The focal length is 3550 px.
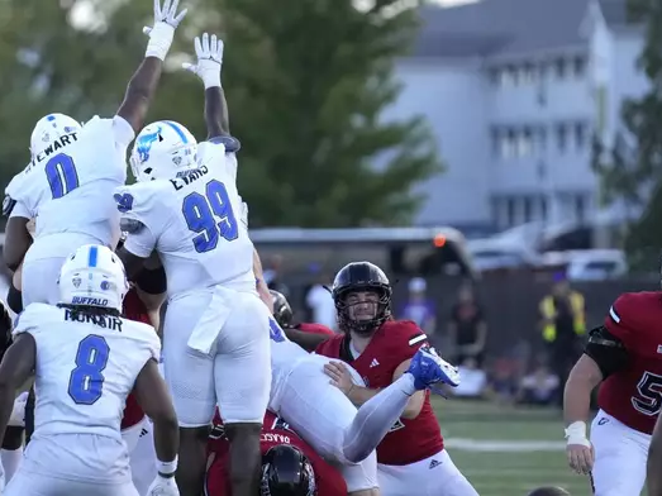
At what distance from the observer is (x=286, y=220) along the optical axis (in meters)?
72.1

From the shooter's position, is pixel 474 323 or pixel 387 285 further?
pixel 474 323

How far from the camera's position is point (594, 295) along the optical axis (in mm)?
44656

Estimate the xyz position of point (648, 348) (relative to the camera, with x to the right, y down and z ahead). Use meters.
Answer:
(1.40, 0.44, 15.63)

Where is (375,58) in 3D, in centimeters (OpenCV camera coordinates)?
(91, -389, 7312)

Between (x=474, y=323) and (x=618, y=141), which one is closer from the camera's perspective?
(x=474, y=323)

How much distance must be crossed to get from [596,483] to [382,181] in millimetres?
59566

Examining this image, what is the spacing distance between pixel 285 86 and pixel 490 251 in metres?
8.38

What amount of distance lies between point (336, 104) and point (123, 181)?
54.1m

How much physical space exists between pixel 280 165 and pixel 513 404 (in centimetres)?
3112

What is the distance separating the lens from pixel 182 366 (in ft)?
51.1

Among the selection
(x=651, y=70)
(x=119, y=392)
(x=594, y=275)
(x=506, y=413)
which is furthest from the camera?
(x=594, y=275)

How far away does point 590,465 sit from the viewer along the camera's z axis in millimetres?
14992

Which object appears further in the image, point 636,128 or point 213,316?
point 636,128

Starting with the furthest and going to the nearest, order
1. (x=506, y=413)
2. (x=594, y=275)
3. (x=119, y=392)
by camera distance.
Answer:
(x=594, y=275) > (x=506, y=413) > (x=119, y=392)

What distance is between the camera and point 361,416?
15336 millimetres

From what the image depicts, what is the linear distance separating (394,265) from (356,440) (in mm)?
37529

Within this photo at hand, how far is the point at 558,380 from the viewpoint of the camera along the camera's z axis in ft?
129

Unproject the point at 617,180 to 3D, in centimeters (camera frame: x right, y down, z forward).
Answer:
(403, -95, 5009)

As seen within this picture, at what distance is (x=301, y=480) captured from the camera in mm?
14859

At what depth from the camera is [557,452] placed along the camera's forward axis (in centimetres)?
2917

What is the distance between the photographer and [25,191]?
17.1 m

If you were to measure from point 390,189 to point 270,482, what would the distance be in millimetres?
60693
